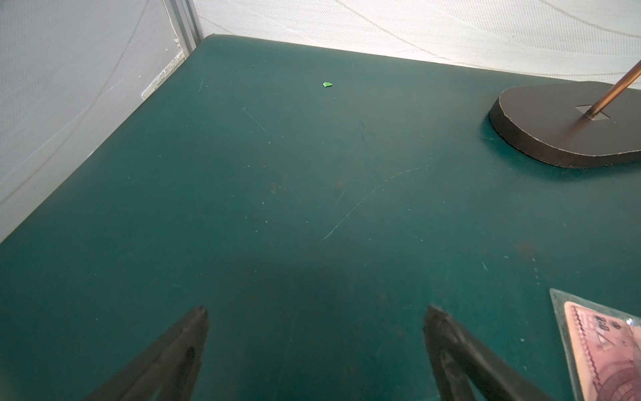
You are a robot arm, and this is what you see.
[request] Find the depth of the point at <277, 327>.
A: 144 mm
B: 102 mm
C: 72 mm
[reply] A
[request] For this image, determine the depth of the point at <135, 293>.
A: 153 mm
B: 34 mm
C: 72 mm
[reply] A
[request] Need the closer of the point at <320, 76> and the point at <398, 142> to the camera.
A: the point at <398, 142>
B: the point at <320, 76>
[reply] A
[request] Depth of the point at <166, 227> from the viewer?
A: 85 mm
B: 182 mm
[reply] B
